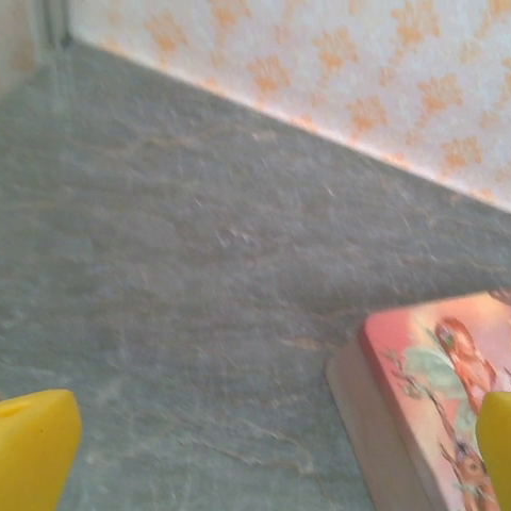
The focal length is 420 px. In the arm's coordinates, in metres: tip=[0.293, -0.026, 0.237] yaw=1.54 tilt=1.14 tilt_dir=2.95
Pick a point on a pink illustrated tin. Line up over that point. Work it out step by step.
Pink illustrated tin: pixel (470, 373)
Where the gripper would land: below the picture
Offset right in the picture ≈ 0.189 m
Offset up in the picture ≈ 0.088 m
Picture right, in the arm's axes = (cos(yaw), sin(yaw)) = (cos(1.54), sin(1.54)) = (0.031, 1.000)
Picture up, in the arm's axes = (-sin(yaw), cos(yaw)) = (-1.000, 0.031)
Move = offset right · picture right + offset up · picture up = 0.189 · (0.031, 1.000) + 0.088 · (-1.000, 0.031) = (-0.082, 0.192) m
Goal = tip + move = (0.293, -0.026) + (-0.082, 0.192) = (0.211, 0.166) m
Distance to move = √((-0.082)² + 0.192²) = 0.209 m
Lined up before moving (within 0.02 m)? 0.209 ≥ 0.02, so no
